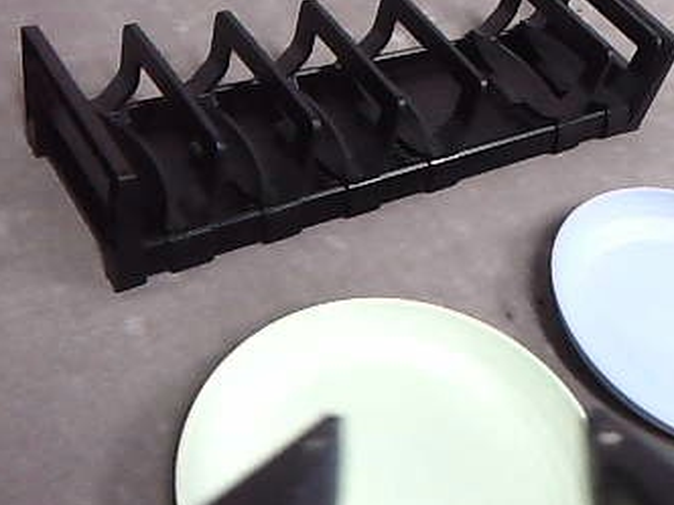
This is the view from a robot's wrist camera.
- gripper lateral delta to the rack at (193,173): left 5.7 in
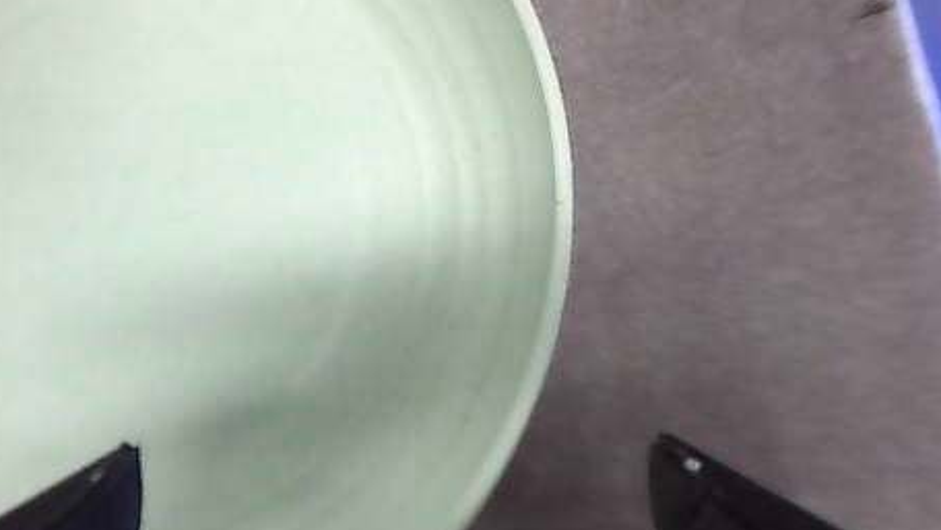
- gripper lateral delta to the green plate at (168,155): left 2.1 in
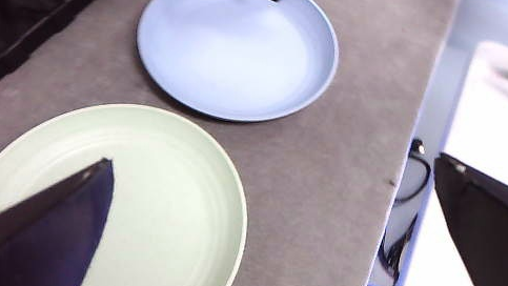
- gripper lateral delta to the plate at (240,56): left 1.4 in
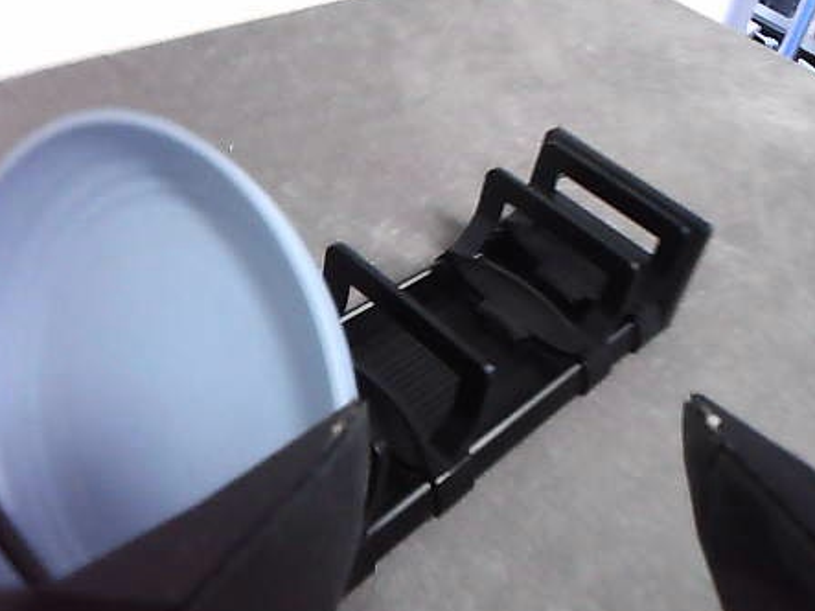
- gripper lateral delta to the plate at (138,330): left 5.3 in
